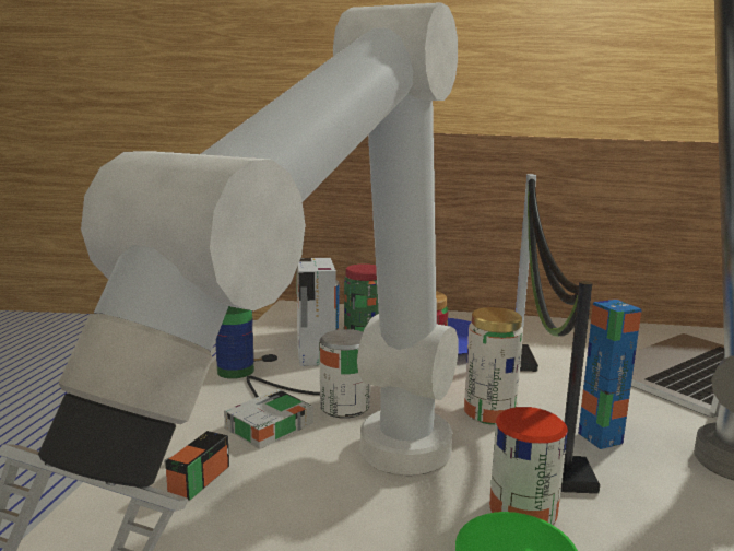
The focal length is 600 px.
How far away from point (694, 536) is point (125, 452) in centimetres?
58.2

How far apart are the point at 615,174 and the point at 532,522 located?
835 mm

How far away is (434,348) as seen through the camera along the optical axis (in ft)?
2.239

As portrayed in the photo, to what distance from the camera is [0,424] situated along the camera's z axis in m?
2.428

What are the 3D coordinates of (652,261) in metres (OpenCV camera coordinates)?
(0.605, -0.029, 1.239)

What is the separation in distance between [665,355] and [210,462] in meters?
0.811

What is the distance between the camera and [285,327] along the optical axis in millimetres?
1222

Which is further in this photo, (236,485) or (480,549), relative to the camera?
(236,485)

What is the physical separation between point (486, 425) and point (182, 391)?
587mm

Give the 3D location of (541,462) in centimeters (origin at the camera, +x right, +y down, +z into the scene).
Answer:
(17.6, 18.9, 59.5)

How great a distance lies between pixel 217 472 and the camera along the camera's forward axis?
0.715 meters

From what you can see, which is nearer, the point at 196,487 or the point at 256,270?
the point at 256,270

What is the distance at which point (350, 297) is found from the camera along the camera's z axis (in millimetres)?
1088

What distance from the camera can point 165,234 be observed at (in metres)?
0.332

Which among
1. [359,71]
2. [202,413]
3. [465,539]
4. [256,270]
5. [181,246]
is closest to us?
[181,246]

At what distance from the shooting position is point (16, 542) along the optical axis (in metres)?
0.329

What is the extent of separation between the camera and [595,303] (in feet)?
2.500
